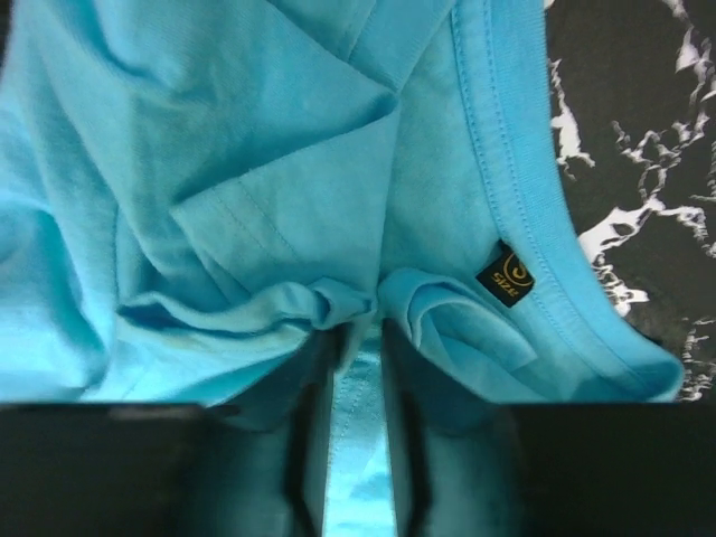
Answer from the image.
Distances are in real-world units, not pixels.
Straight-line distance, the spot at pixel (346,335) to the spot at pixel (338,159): 5.3 centimeters.
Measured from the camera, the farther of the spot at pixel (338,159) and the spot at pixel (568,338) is the spot at pixel (568,338).
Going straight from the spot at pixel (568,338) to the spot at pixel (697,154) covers 7.2 centimeters.
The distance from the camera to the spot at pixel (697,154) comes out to 13.6 centimeters.
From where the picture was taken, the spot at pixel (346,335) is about 13.6 centimeters away.
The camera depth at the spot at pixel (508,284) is 14.6 centimeters.
